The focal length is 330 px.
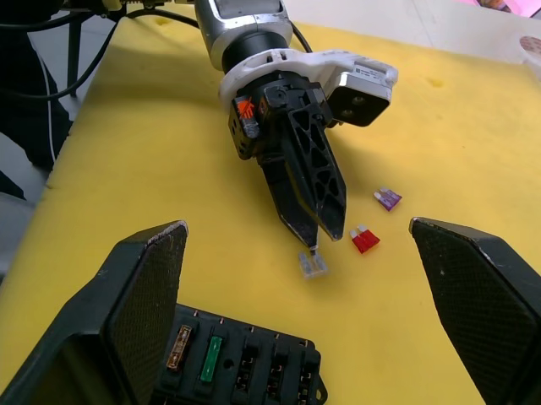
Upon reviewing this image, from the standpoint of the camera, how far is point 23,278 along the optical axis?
0.18 m

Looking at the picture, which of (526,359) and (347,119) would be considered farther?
(347,119)

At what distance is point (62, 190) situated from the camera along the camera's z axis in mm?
217

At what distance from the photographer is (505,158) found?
0.34 metres

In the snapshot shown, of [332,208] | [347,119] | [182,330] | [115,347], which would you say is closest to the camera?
[115,347]

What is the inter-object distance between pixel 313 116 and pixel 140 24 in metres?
0.23

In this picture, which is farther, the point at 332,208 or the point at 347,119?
the point at 347,119

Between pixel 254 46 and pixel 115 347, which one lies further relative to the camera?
pixel 254 46

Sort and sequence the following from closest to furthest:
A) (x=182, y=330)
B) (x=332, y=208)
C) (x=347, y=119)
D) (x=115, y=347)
(x=115, y=347) → (x=182, y=330) → (x=332, y=208) → (x=347, y=119)

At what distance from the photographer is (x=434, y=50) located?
43.4 cm

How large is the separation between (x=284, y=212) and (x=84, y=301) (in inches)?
6.94

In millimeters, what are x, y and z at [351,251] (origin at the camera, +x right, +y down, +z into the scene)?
(57, 37, 238)

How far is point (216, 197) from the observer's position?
23.7 cm

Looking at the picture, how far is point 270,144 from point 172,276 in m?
0.14

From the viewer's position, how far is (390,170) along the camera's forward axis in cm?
29.2

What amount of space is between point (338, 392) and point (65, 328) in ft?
0.57

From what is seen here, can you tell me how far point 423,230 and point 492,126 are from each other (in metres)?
0.35

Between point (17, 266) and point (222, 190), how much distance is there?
12.9 cm

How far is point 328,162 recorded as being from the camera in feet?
0.62

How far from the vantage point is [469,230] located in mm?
81

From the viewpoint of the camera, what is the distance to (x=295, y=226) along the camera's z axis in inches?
9.02

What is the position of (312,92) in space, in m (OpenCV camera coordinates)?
(0.025, -0.065, 0.200)

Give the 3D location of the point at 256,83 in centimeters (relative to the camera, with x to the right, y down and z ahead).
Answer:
(-0.9, -7.2, 20.6)
